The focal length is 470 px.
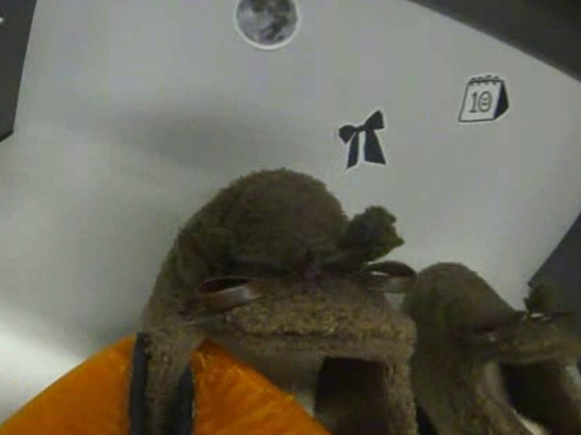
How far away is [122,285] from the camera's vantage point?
220 mm

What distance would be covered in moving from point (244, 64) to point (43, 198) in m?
0.160

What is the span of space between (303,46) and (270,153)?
8.7 centimetres

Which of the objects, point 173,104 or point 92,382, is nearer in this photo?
point 92,382

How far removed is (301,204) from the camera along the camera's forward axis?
16.6 cm

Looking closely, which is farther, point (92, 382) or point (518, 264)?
point (518, 264)

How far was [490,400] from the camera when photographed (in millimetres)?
155

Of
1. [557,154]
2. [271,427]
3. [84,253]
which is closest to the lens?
[271,427]

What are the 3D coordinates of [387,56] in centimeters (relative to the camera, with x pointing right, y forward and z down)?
(6.6, 27.0, -11.1)

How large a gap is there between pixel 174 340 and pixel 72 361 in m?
0.074

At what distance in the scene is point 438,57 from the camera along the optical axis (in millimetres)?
271

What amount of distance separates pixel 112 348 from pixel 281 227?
72mm

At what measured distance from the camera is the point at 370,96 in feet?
0.941

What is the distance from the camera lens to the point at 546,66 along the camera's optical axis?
0.905 ft

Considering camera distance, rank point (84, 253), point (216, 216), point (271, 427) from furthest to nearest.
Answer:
point (84, 253)
point (216, 216)
point (271, 427)

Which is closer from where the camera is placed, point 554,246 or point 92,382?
point 92,382

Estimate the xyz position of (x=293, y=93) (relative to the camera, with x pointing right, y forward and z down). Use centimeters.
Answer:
(0.4, 28.4, -8.9)

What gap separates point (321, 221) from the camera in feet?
0.537

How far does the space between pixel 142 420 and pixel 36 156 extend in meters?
0.262

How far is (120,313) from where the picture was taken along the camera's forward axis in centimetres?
20.4

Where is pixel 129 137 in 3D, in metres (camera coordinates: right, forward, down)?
(-0.112, 0.298, -0.062)

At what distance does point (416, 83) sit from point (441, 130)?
4.4cm

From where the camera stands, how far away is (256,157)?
0.312m
